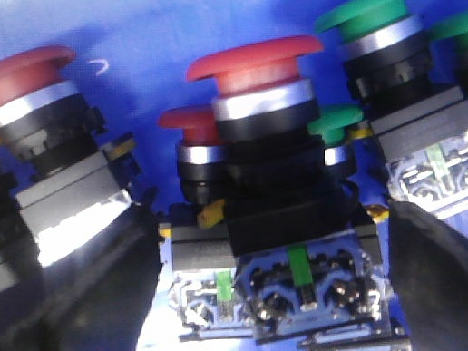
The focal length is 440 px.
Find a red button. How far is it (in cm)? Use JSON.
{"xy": [194, 120], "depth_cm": 13.7}
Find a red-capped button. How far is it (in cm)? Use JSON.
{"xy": [245, 69], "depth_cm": 11.4}
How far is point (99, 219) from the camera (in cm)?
14.4
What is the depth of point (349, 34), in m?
0.149
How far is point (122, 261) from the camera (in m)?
0.089
